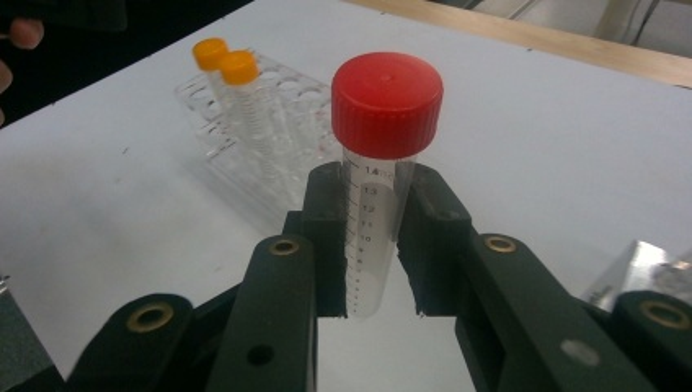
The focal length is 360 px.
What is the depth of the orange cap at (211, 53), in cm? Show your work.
True span: about 2.0 cm
Endpoints: (195, 60), (225, 47)
Span in the image = sqrt((225 - 195)^2 + (60 - 47)^2) = 33 px
Depth = focal length * true span / span in the image = 360 * 2.0 / 33 = 21.8 cm
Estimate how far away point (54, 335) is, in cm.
23.1
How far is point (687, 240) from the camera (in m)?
0.23
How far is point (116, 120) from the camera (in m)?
0.38
